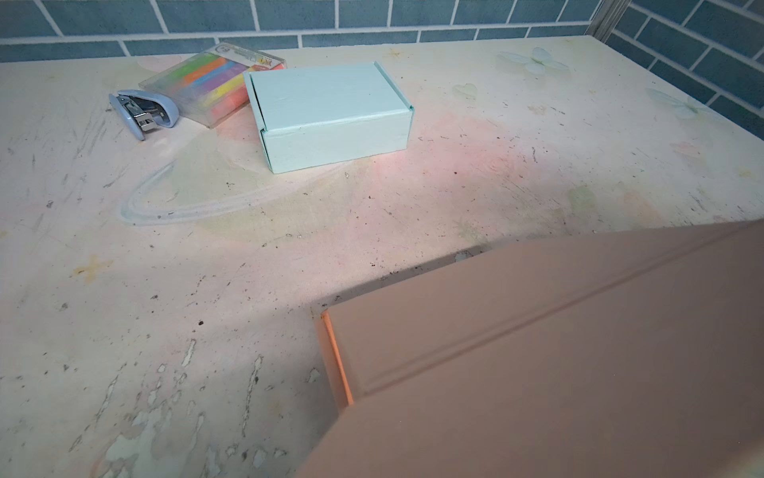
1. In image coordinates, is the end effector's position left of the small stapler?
no
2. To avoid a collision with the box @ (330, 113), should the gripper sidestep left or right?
right
